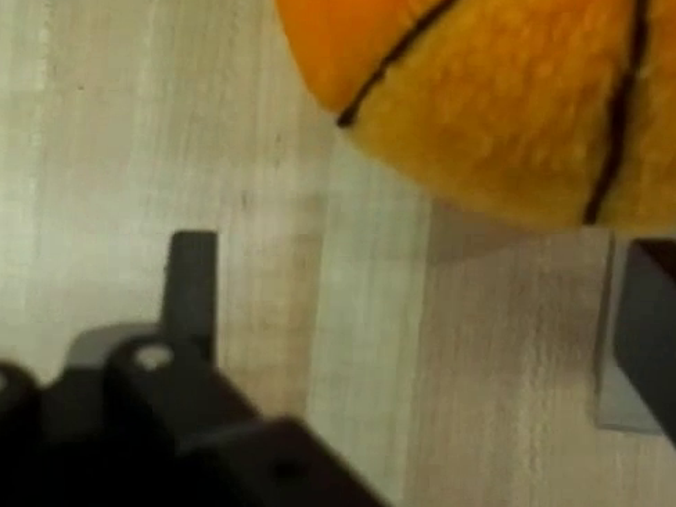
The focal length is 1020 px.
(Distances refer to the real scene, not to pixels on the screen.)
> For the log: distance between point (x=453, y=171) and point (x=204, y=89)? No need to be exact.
10 cm
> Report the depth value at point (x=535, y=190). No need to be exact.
18 cm
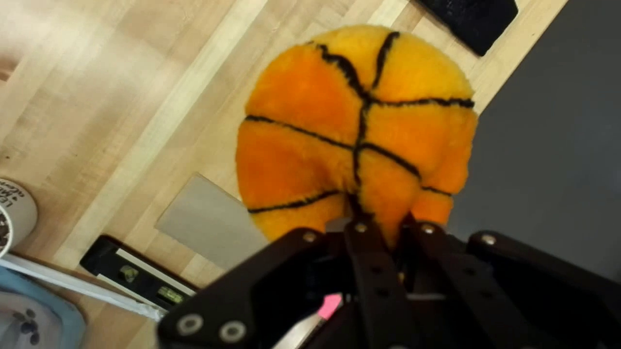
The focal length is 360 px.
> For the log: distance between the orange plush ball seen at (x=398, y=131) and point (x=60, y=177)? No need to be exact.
40 cm
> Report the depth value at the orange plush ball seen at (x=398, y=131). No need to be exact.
14 cm
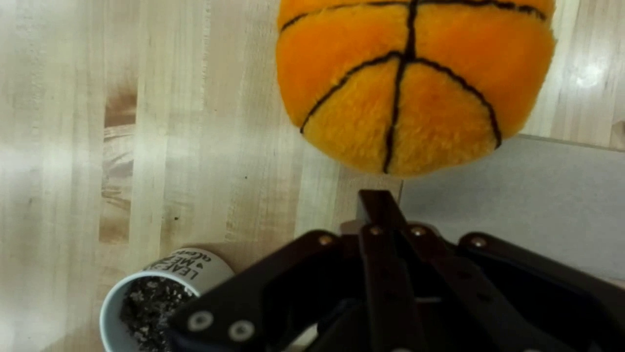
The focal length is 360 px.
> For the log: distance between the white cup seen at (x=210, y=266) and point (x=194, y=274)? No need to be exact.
2 cm
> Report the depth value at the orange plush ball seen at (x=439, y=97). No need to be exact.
14 cm
